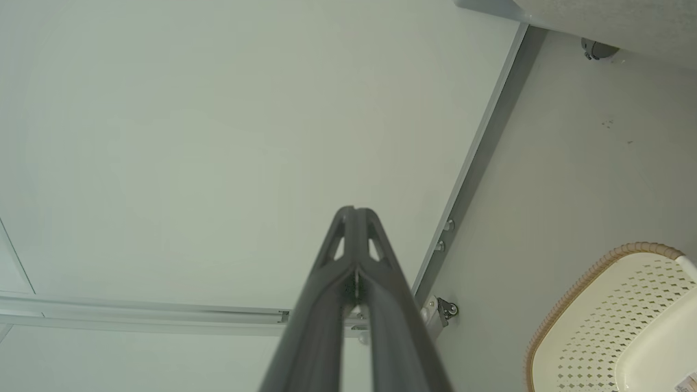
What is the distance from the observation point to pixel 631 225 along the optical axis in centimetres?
53.3

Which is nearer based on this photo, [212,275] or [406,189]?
[406,189]

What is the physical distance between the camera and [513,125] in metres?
0.874

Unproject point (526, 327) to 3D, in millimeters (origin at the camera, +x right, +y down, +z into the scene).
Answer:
(402, 297, 729)

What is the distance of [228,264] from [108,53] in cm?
63.5

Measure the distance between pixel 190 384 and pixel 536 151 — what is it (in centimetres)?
111.8

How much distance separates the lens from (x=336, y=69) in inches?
30.39

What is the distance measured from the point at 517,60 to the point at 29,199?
134.5 cm

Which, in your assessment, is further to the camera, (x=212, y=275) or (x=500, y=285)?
(x=212, y=275)

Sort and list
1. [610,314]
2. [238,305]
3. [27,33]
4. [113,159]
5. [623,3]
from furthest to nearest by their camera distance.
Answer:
[238,305]
[113,159]
[27,33]
[610,314]
[623,3]

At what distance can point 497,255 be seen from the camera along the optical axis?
0.872 metres

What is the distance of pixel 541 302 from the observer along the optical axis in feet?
2.287

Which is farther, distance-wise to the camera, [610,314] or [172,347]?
[172,347]

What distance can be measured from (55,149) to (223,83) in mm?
462

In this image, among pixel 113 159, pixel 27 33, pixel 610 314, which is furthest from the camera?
pixel 113 159

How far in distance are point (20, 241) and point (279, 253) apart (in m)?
0.761

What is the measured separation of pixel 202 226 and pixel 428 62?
74.6 centimetres

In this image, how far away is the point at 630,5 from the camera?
23.2 cm

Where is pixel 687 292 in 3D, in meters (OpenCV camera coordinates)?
(0.445, 0.125, 0.411)

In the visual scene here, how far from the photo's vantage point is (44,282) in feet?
3.354

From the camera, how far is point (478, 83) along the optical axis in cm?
81.3

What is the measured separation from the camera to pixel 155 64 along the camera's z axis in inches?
28.75

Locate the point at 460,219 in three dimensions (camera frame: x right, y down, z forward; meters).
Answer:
(0.362, 0.076, 1.079)
